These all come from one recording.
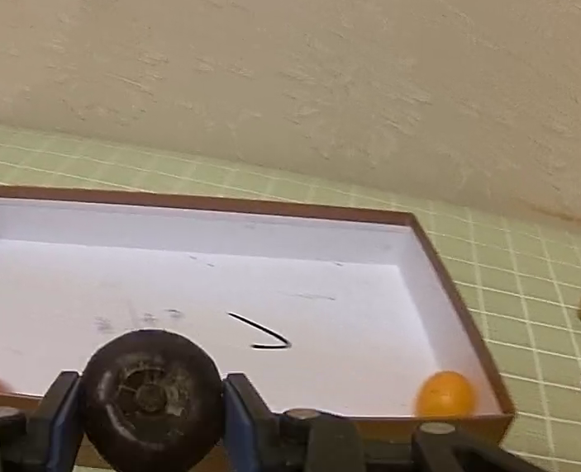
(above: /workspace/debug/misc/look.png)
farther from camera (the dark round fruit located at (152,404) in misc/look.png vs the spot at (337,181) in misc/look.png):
The spot at (337,181) in misc/look.png.
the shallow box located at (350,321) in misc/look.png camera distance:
0.40m.
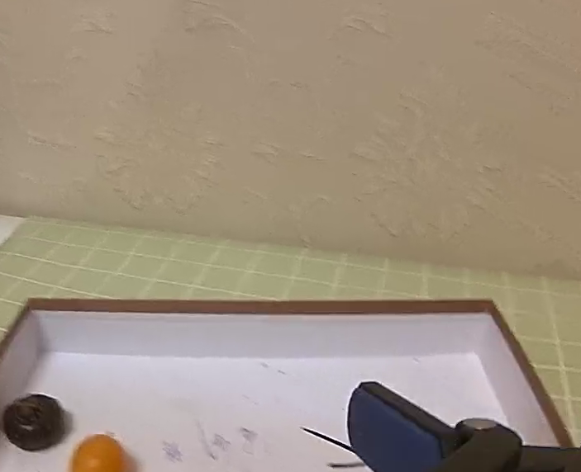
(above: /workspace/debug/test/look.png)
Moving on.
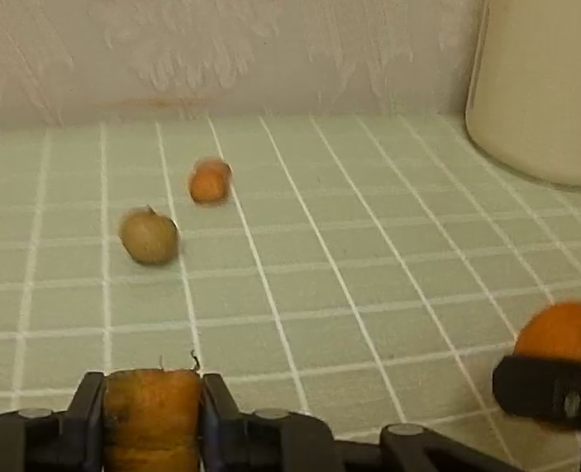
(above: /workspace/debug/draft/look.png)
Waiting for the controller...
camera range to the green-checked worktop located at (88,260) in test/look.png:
0.54m.
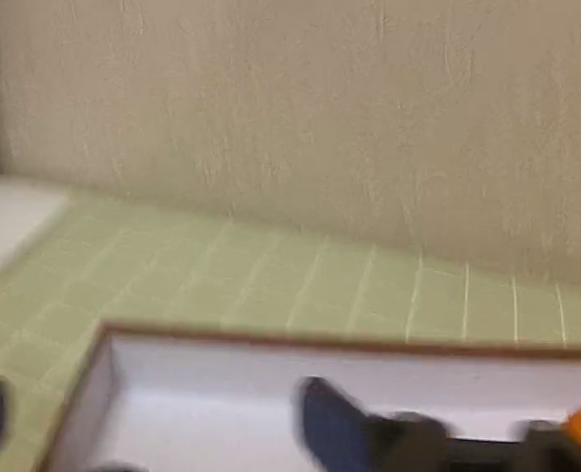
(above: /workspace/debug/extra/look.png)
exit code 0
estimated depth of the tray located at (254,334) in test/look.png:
0.41m.
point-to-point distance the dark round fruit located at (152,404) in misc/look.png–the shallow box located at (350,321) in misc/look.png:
0.28m.
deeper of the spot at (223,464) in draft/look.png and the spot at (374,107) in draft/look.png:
The spot at (374,107) in draft/look.png.
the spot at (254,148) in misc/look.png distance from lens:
0.62m.
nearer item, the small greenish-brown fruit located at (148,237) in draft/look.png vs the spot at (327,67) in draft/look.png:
The small greenish-brown fruit located at (148,237) in draft/look.png.
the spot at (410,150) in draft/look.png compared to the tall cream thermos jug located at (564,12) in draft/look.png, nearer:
The tall cream thermos jug located at (564,12) in draft/look.png.
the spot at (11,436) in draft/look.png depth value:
0.08m.
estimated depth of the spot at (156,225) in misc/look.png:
0.43m.
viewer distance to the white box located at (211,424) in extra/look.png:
0.31m.
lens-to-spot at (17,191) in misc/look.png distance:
0.41m.
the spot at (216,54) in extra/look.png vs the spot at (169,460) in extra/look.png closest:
The spot at (169,460) in extra/look.png.
